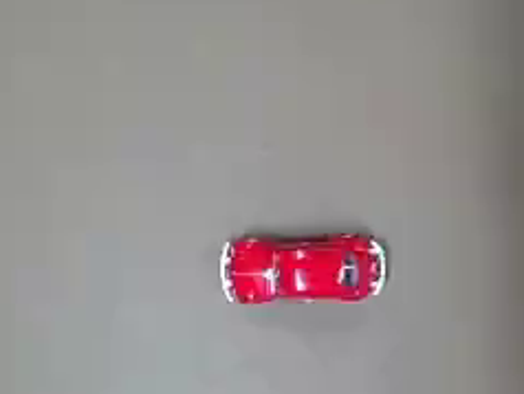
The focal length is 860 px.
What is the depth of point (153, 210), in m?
0.63
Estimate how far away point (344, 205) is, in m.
0.63
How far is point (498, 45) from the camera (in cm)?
61.2
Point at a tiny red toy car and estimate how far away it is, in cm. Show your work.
Pixel: (331, 267)
Opposite edges: (221, 270), (386, 266)
Size in pixels = sqrt((386 - 221)^2 + (270 - 266)^2) = 165 px
Physical size ≈ 11.9 cm
Depth = focal length * physical size / size in pixels = 860 * 11.9 / 165 = 62.0 cm
